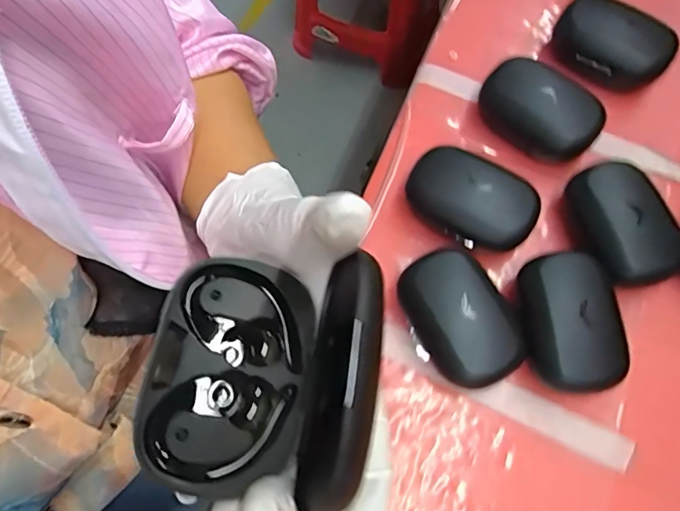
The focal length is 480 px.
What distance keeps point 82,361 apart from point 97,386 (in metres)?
0.016

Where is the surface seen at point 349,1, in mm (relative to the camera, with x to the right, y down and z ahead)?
(29, -826, 1602)

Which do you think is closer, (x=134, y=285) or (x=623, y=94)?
(x=134, y=285)

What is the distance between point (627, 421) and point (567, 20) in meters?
0.283

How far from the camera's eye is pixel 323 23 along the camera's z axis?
1260 millimetres

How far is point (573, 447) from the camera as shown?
0.948 feet

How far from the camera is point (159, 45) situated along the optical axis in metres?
0.205

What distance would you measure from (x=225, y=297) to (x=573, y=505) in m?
0.240

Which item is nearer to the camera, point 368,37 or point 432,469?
point 432,469

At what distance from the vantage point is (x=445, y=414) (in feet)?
0.966

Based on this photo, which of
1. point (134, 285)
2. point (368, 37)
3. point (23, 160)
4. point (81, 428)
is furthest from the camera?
point (368, 37)

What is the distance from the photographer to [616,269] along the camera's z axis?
11.92 inches

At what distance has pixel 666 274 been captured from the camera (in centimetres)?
30.4

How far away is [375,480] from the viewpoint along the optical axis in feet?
0.552

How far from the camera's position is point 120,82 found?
208 mm

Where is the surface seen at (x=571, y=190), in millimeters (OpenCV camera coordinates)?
(156, -43, 328)

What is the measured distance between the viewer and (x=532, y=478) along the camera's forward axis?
28.3 cm

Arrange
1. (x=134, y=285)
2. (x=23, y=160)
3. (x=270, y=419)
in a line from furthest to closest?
1. (x=134, y=285)
2. (x=270, y=419)
3. (x=23, y=160)

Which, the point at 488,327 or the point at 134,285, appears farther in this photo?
the point at 488,327

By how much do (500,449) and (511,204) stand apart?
15.1 centimetres

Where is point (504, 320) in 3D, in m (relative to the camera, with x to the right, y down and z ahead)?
(0.098, 0.038, 0.286)

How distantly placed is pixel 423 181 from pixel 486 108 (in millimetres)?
83

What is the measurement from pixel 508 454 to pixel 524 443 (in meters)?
0.012
